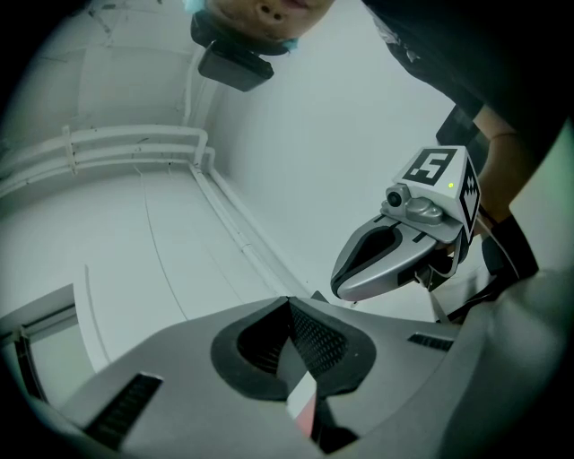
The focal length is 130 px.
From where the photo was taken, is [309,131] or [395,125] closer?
[395,125]

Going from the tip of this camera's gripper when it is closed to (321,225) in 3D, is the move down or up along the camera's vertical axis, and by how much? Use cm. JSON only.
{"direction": "up", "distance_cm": 8.8}

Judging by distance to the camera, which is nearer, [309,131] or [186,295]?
[186,295]

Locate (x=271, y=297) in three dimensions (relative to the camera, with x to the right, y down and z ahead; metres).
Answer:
(-0.100, 0.437, 0.825)

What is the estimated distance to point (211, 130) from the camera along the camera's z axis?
169.5 cm

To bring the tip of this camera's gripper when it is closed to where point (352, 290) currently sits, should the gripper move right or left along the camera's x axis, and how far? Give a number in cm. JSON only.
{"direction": "right", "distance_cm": 4.9}

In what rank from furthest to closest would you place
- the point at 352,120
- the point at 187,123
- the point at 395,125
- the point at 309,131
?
the point at 187,123 > the point at 309,131 > the point at 352,120 > the point at 395,125

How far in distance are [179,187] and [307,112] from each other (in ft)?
4.33

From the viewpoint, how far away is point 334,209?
911 mm

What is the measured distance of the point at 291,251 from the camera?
106.5 centimetres

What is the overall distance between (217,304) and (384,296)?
38.08 inches

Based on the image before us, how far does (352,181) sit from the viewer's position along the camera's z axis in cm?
82.0

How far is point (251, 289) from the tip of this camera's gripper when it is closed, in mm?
801

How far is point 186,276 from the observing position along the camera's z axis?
653 millimetres

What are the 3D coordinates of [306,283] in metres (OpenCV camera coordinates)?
(0.138, 0.378, 0.909)

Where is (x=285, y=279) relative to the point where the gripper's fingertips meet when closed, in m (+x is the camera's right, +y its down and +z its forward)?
(-0.015, 0.300, 0.828)

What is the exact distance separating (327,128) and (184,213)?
127.2 cm

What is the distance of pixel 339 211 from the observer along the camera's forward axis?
89.7 cm

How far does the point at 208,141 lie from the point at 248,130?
1.04 meters

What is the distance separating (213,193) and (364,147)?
1.27 meters

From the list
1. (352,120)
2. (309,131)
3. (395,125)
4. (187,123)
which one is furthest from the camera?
(187,123)

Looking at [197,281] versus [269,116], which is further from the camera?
[269,116]

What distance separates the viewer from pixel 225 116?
57.59 inches

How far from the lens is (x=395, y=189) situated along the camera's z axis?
12.5cm

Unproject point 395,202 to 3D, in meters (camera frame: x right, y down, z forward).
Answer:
(0.127, -0.033, 0.131)

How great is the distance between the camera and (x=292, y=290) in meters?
0.89

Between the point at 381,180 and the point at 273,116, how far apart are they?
3.625 feet
